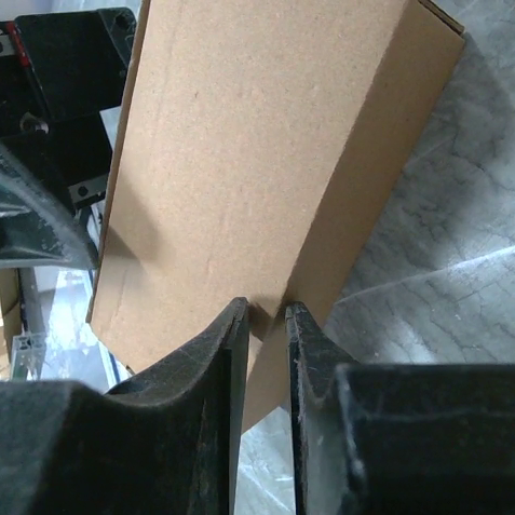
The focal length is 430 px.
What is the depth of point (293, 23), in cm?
11.5
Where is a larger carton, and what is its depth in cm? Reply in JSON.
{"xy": [276, 118], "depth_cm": 12.5}
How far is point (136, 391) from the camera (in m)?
0.070
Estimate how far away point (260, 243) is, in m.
0.138
